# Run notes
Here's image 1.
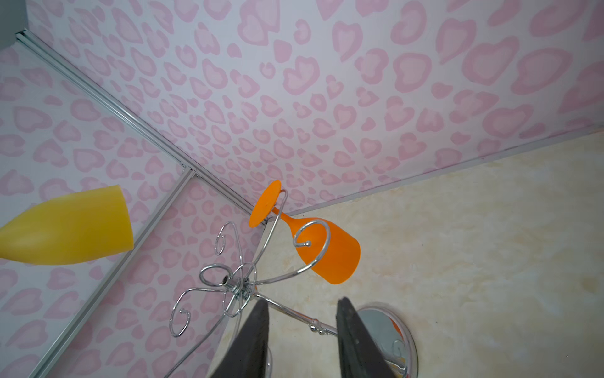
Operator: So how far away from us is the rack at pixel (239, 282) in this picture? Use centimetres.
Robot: 23.8 cm
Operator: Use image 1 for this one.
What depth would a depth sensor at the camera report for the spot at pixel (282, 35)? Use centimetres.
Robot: 44.0 cm
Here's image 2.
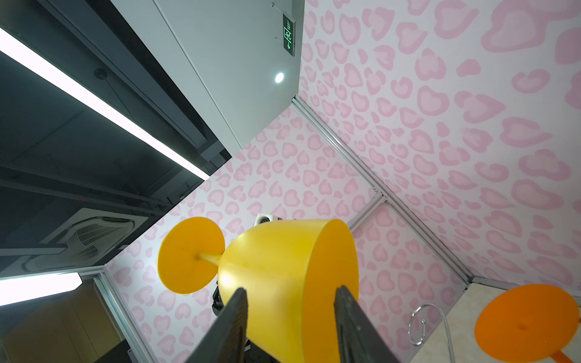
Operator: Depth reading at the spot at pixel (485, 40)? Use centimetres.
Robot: 32.9 cm
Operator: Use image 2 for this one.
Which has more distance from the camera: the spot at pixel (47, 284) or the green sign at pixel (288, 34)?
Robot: The green sign at pixel (288, 34)
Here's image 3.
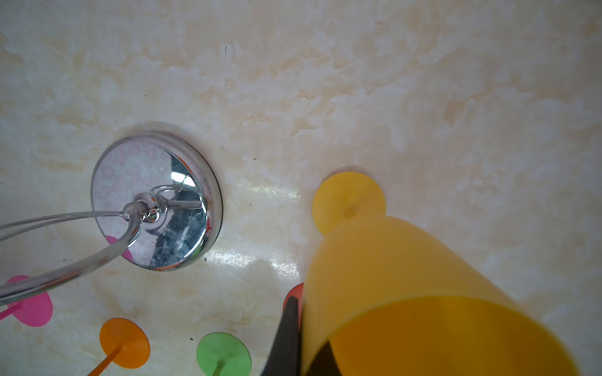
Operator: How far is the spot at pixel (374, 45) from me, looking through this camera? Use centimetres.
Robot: 19.2 cm
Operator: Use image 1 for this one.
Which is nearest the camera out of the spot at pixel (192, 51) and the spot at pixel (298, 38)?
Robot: The spot at pixel (298, 38)
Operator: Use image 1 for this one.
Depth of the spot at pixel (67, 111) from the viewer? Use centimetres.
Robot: 65.6 cm
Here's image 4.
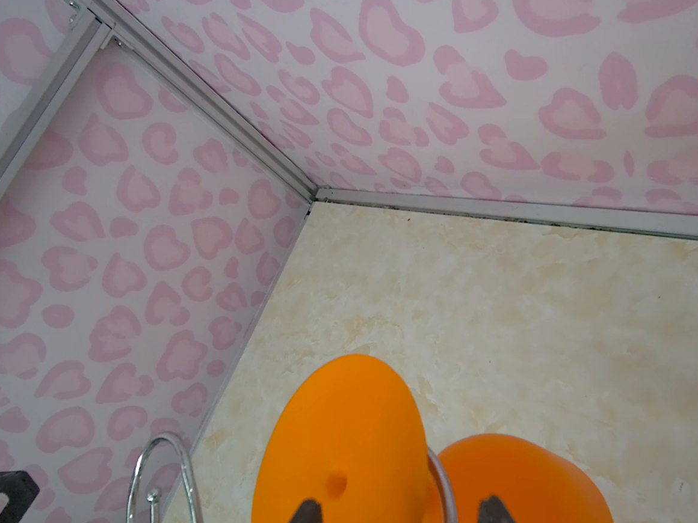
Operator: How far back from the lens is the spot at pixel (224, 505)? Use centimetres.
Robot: 61.3 cm
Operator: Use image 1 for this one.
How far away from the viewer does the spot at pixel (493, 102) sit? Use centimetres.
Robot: 40.7 cm
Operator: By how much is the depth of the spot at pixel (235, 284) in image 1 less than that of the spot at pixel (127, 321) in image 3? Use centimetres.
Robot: 4.8 cm
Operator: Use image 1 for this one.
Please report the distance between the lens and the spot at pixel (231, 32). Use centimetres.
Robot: 46.7 cm
